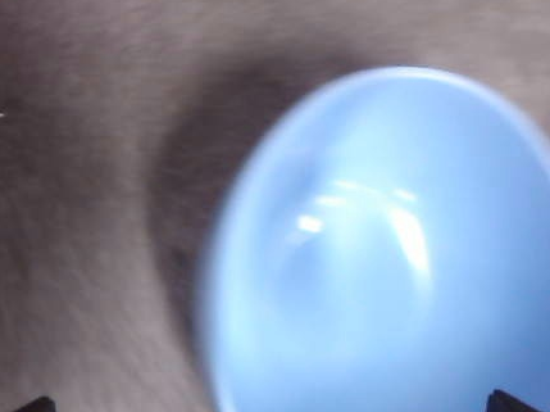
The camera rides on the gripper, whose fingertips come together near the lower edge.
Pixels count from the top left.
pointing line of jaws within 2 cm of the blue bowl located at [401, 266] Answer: no
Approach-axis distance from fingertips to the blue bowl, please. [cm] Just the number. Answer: 9.9
